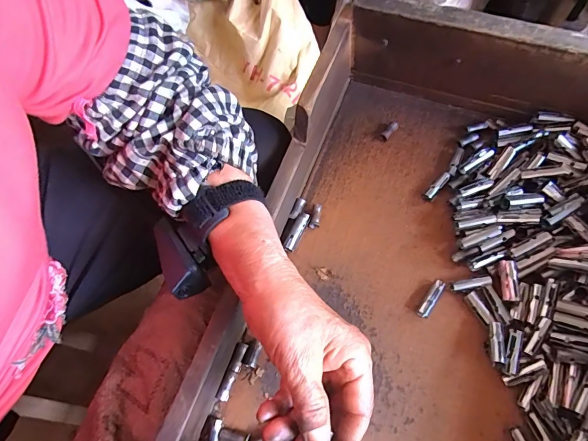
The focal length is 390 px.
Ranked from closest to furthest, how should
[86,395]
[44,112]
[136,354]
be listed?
[44,112] → [136,354] → [86,395]

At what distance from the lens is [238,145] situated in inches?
12.88

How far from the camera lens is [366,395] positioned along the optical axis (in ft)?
0.82

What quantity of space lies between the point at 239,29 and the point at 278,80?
0.11 metres

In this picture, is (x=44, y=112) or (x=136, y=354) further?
(x=136, y=354)

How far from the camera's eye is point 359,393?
9.79 inches

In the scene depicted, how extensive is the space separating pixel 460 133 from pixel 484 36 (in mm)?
106

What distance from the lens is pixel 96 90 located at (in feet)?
1.01

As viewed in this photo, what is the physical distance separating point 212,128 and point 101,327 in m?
0.56

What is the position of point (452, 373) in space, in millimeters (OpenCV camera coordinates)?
(140, 134, 332)

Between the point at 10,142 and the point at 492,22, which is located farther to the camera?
the point at 492,22

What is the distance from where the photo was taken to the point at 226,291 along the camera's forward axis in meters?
0.33

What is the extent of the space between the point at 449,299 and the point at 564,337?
0.10 metres

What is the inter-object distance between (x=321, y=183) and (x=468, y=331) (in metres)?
0.21

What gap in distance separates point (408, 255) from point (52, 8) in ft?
1.13

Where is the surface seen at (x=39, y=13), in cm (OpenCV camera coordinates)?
(-15.9, -13.0, 25.1)

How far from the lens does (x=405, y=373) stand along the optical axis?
0.34m

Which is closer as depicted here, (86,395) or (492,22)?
(492,22)

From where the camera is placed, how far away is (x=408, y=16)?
37.0 centimetres

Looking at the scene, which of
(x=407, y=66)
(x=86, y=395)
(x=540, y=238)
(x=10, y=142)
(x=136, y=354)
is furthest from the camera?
(x=86, y=395)

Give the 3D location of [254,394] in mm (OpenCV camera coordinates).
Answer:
(-34, 154, 345)

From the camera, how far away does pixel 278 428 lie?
0.820 ft

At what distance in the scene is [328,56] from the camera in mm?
385
